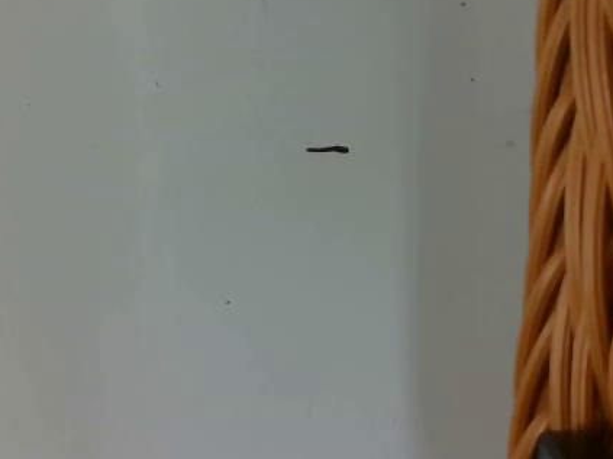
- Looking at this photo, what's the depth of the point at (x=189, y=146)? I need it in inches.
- 10.2 inches
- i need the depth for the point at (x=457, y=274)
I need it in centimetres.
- 29.8 centimetres
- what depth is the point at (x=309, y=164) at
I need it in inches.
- 10.8 inches
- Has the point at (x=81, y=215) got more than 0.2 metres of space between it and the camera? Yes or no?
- Yes
